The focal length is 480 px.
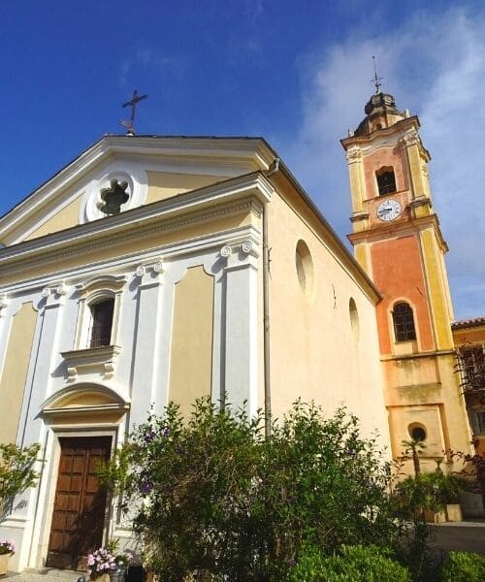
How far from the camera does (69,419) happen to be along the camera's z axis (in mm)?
9922

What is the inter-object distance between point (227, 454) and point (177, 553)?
4.22 ft

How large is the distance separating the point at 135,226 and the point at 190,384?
403cm

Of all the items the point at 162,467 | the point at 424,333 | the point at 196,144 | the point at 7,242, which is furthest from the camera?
the point at 424,333

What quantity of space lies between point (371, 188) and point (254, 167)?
1210 centimetres

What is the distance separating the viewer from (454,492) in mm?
14633

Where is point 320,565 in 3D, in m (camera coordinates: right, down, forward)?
(0.74, 2.59, 4.51)

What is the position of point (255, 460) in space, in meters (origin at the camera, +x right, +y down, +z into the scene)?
(0.16, 2.08, 5.88)

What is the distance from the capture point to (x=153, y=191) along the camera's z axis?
11.4 meters

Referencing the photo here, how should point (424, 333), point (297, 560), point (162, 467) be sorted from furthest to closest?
point (424, 333)
point (162, 467)
point (297, 560)

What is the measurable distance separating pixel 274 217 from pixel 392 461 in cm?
986

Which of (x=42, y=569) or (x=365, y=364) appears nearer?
(x=42, y=569)

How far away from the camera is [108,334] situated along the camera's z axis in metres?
10.8

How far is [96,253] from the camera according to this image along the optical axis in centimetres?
1150

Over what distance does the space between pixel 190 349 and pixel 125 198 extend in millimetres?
4990

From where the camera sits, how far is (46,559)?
910cm

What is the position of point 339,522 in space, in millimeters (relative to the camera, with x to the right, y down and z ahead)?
(1067, 2558, 5281)

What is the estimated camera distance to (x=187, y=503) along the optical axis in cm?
596

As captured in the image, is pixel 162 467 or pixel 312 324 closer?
pixel 162 467

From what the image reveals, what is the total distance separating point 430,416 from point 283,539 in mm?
12444

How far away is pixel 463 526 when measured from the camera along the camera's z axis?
1338 cm

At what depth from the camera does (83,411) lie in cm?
964

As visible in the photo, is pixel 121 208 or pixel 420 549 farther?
pixel 121 208
